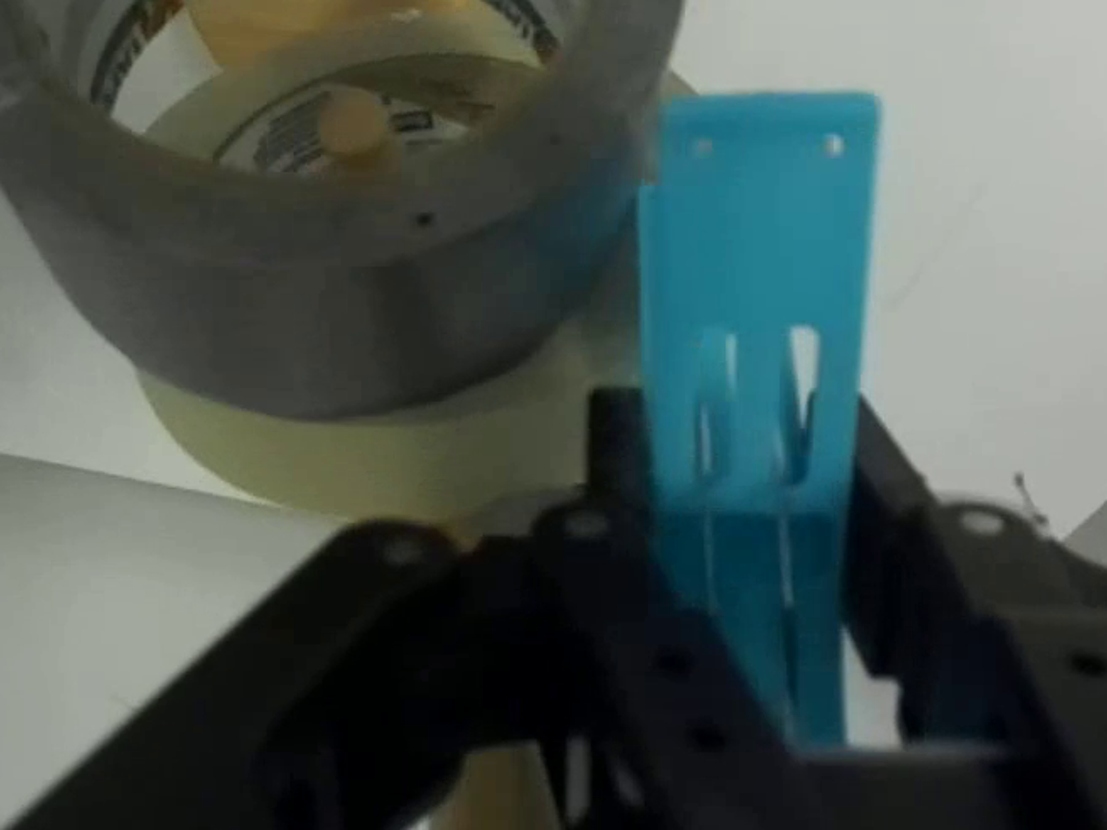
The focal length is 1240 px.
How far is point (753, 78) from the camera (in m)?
0.442
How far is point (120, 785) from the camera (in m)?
0.091
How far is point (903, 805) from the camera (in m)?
0.091
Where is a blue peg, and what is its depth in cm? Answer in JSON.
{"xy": [761, 272], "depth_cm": 13.8}
